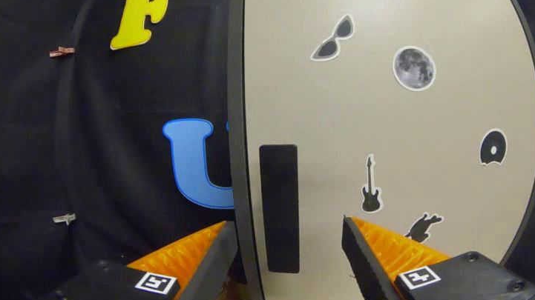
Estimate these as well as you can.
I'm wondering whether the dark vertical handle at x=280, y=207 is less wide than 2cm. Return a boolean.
False

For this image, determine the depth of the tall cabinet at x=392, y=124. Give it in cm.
About 20.2cm.

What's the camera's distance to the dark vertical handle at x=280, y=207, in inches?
About 8.1in.

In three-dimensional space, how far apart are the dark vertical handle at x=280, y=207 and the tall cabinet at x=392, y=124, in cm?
About 13.2cm.

